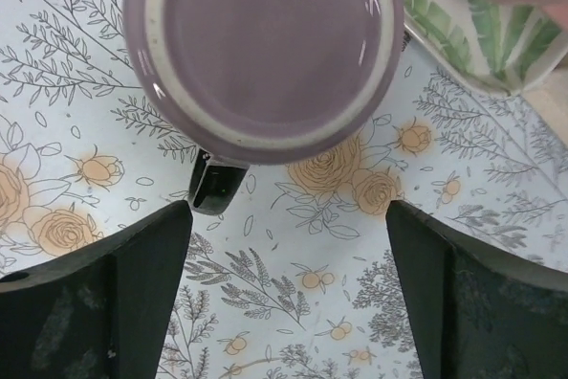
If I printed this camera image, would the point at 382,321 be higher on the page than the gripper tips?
No.
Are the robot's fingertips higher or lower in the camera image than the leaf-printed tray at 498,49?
The robot's fingertips are lower in the camera image.
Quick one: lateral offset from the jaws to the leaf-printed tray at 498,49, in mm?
The horizontal offset in the image from the tool tip to the leaf-printed tray at 498,49 is 122 millimeters to the right.
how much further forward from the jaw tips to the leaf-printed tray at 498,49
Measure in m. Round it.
In the pointing direction, the distance still to close between the jaws and the leaf-printed tray at 498,49 is 0.11 meters.
